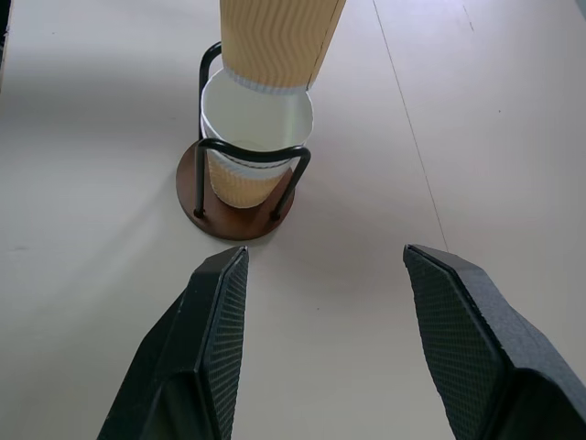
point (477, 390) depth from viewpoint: 7 cm.
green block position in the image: No green block in this image.
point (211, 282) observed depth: 8 cm.
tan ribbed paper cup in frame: Y.
